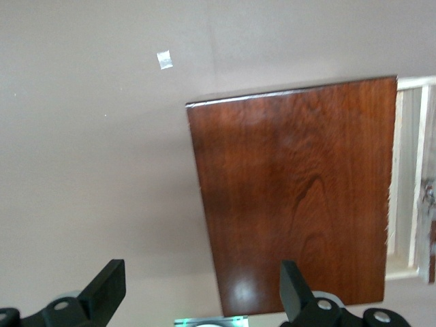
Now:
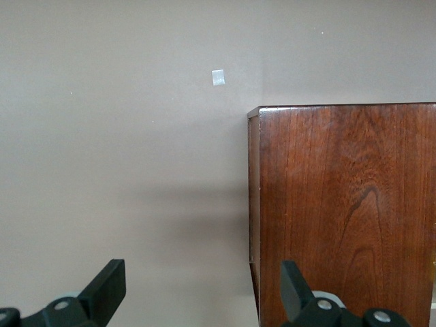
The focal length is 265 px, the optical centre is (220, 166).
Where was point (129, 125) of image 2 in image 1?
[82, 121]
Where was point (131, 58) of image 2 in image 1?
[68, 50]
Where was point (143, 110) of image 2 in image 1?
[93, 104]
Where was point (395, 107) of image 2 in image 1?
[335, 88]
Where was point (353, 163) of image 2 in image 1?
[294, 152]
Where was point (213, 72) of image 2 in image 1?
[159, 54]
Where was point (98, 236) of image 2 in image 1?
[76, 232]
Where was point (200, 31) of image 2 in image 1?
[137, 9]
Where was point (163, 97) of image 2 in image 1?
[111, 88]
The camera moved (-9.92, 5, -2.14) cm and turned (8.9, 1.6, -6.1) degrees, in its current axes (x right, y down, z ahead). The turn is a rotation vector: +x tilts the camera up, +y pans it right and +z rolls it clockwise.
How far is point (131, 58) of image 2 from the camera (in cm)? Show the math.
Match in image 1: (68, 50)
Lens distortion: small
Corrected for the turn = (68, 50) rotated by (-8.9, -1.6, 6.1) degrees = (78, 80)
Shift in x = 78 - 131 = -53 px
Pixels from centre = 78 - 220 = -142 px
Depth = (focal length * move right - pixels from centre * move ahead) / shift = (265 * (-9.92) - (-142) * (-2.14)) / (-53) = (-2628.8 - 303.88) / (-53) = -2932.68 / (-53) = 55.3 cm
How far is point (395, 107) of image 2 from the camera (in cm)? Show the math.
Match in image 1: (335, 88)
Lens distortion: small
Corrected for the turn = (335, 88) rotated by (-8.9, -1.6, 6.1) degrees = (328, 143)
Shift in x = 328 - 395 = -67 px
Pixels from centre = 328 - 220 = 108 px
Depth = (focal length * move right - pixels from centre * move ahead) / shift = (265 * (-9.92) - 108 * (-2.14)) / (-67) = (-2628.8 - (-231.12)) / (-67) = -2397.68 / (-67) = 35.8 cm
